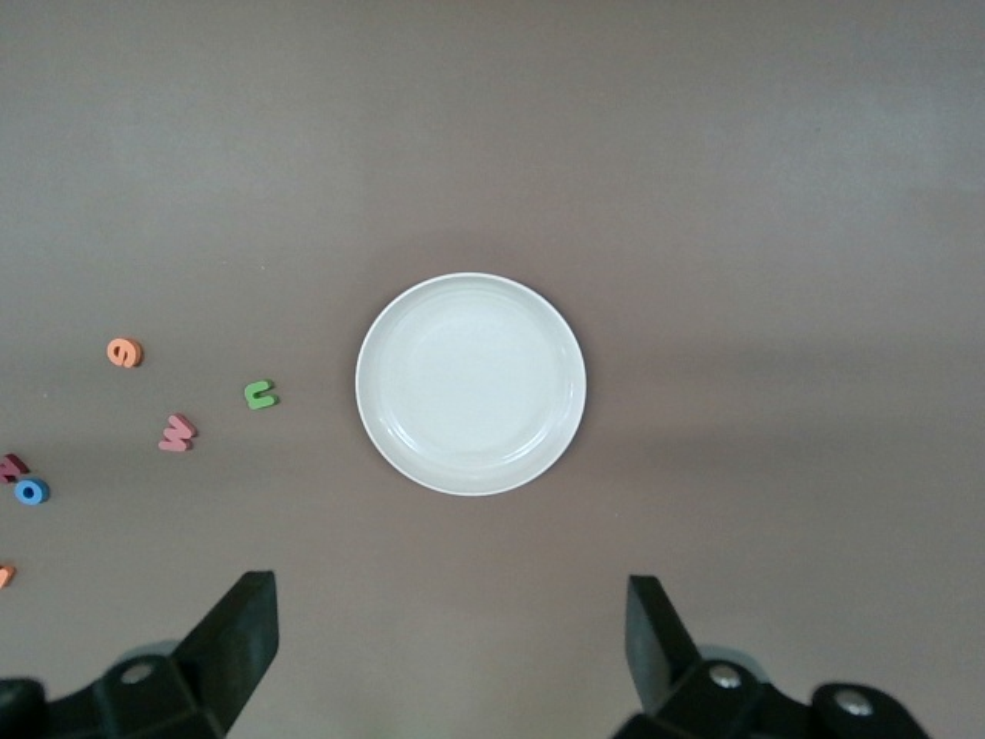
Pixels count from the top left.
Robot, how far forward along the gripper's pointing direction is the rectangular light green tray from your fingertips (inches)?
Not found
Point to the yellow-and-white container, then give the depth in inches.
No yellow-and-white container visible
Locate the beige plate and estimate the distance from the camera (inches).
[470, 384], 20.9 inches
